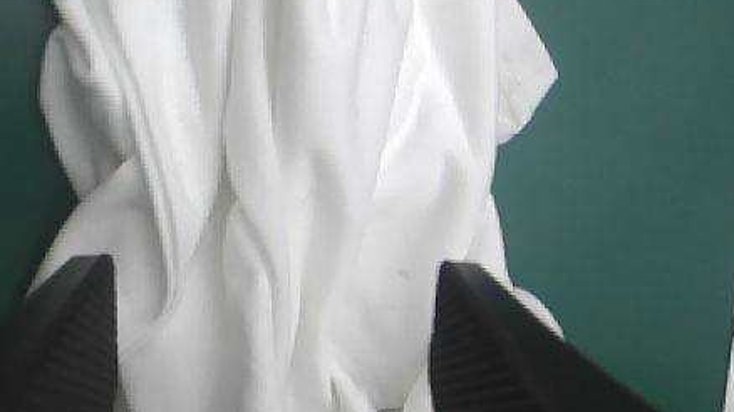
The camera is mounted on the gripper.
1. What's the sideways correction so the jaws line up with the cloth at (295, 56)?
0.007 m right
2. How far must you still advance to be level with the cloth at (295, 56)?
0.123 m
